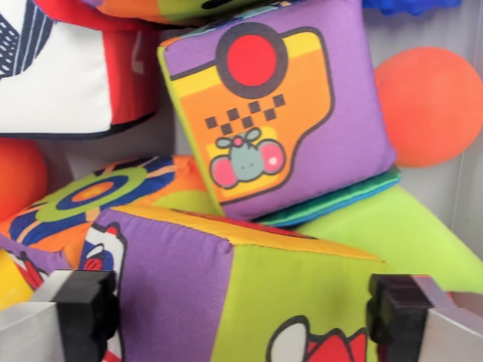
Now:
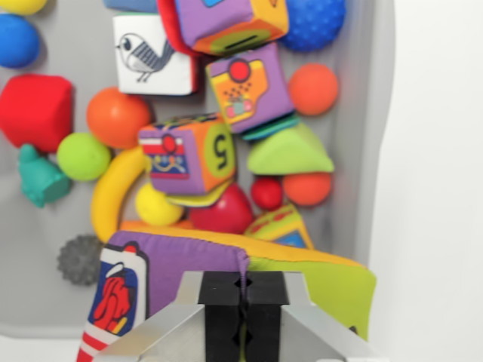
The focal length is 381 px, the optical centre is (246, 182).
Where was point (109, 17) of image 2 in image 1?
out of view
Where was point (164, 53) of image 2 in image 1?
[30, 22]
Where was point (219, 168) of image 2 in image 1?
hidden
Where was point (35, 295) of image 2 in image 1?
out of view
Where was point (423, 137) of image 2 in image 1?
out of view
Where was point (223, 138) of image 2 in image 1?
hidden
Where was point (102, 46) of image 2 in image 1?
out of view
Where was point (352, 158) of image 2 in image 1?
out of view
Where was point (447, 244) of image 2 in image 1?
out of view
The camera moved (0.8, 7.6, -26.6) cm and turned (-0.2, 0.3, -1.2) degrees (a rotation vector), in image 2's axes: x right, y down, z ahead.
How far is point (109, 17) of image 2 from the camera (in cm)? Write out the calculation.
In image 1: out of view, so can't triangulate
Depth ≈ 46.9 cm
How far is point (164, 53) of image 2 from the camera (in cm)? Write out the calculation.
In image 1: (30, 22)
Lens distortion: small
With the camera's turn undone = (30, 22) rotated by (0.2, -0.3, 1.2) degrees = (30, 15)
Disparity in x = 30 − 164 = -134 px
Pixels from centre = 30 − 246 = -216 px
Depth = (focal length × move right − pixels from centre × move ahead) / disparity = (381 × 0.8 − (-216) × (-26.6)) / (-134) = (304.8 − 5745.6) / (-134) = -5440.8 / (-134) = 40.6 cm
